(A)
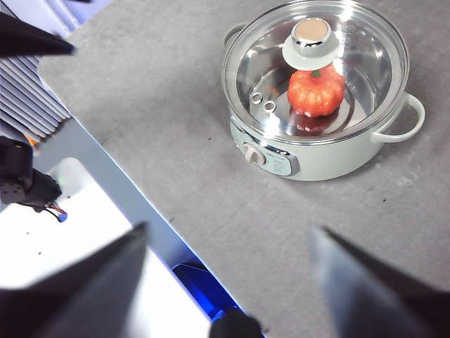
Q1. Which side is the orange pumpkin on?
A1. right

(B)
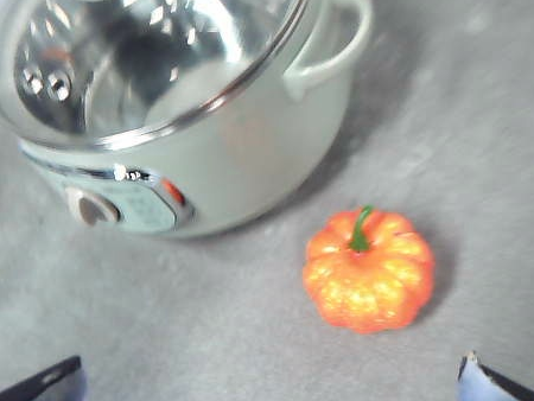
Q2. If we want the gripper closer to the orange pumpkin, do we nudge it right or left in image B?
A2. right

